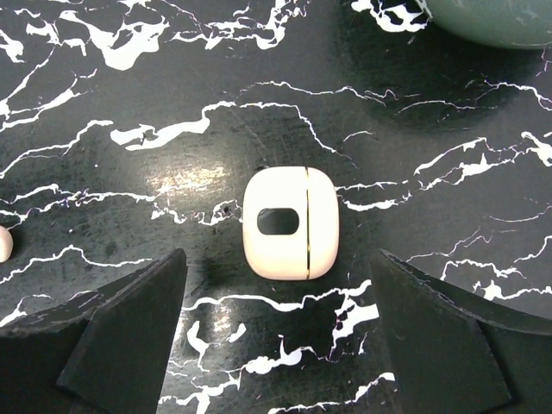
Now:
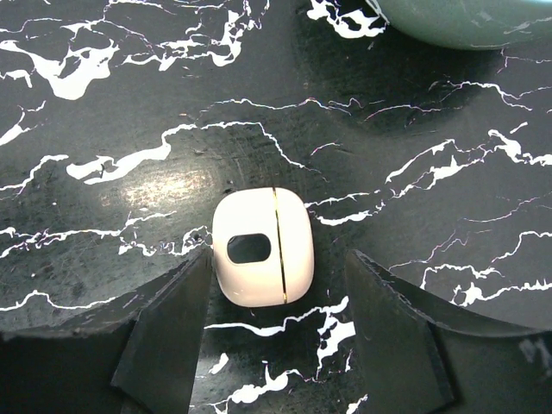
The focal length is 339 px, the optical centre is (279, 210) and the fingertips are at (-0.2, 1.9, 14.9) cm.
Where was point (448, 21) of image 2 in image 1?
[492, 16]
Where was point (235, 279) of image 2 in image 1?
[262, 251]
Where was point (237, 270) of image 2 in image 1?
[264, 241]
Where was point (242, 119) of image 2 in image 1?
[280, 101]
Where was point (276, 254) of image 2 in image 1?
[303, 231]
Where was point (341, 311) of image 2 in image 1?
[359, 295]
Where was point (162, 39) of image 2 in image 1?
[210, 19]
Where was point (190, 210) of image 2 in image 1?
[222, 182]
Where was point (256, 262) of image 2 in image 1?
[283, 235]
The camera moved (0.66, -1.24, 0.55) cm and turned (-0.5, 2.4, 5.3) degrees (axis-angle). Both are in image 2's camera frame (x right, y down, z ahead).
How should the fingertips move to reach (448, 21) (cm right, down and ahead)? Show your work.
Match in image 1: (492, 16)
Lens distortion: small
With the camera's turn undone = (492, 16) rotated by (0.5, -2.4, -5.3) degrees = (455, -1)
Shift in y = -1 - 21 = -22 px
Pixels from centre = -1 - 210 = -211 px
Depth = (focal length · move down - pixels from centre · move ahead) / shift = (339 · (-1.24) - (-211) · 0.55) / (-22) = (-420.36 - (-116.05)) / (-22) = -304.31 / (-22) = 13.8 cm
Right of the camera ≈ 7.0 cm
Down from the camera ≈ -7.8 cm
Offset = (right, down, depth) - fingertips = (7.0, -7.8, 13.8) - (-0.2, 1.9, 14.9) = (7.2, -9.7, -1.1) cm
Between the fingers? no
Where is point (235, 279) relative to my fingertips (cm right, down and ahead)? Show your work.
Match in image 1: (262, 251)
Lens distortion: small
With the camera's turn undone = (262, 251) rotated by (0.5, -2.4, -5.3) degrees = (252, 250)
Shift in y = 250 - 279 = -29 px
Pixels from centre = 250 - 210 = 40 px
Depth = (focal length · move down - pixels from centre · move ahead) / shift = (339 · (-1.24) - 40 · 0.55) / (-29) = (-420.36 - 22) / (-29) = -442.36 / (-29) = 15.3 cm
Right of the camera = (x - centre x) · depth / focal length = (235 - 279) · 15.3 / 339 = -2.0 cm
Down from the camera = (y - centre y) · depth / focal length = (279 - 210) · 15.3 / 339 = 3.1 cm
Offset = (right, down, depth) - fingertips = (-2.0, 3.1, 15.3) - (-0.2, 1.9, 14.9) = (-1.8, 1.2, 0.4) cm
Between the fingers? yes
